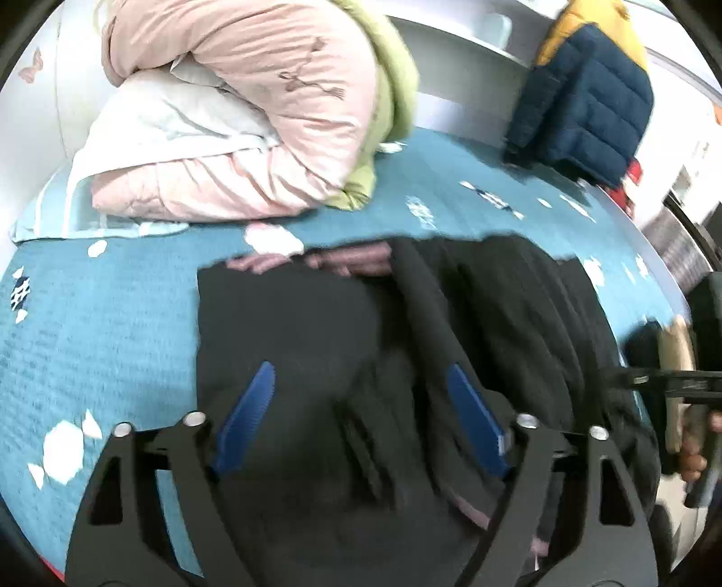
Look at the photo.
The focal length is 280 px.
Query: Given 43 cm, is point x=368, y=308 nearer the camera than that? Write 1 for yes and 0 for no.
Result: 1
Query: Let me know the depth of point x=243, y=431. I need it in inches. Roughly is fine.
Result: Roughly 3 in.
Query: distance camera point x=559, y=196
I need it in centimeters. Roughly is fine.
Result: Roughly 80 cm.
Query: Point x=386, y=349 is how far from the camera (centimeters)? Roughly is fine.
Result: Roughly 25 cm.
